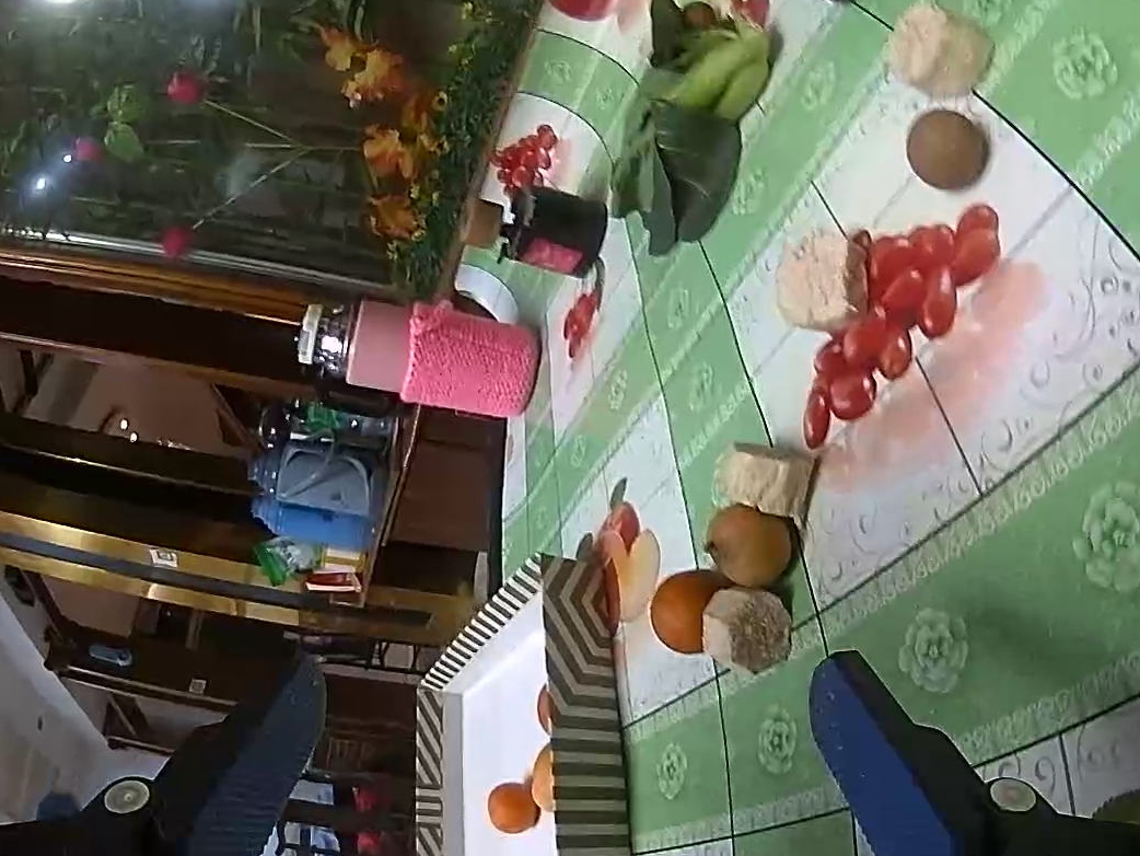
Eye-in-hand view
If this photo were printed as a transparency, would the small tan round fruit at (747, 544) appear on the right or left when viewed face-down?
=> left
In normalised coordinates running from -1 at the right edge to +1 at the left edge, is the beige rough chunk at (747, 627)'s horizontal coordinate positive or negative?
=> negative
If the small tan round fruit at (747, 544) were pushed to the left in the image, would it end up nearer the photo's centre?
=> yes
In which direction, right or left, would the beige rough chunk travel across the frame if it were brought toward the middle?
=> left
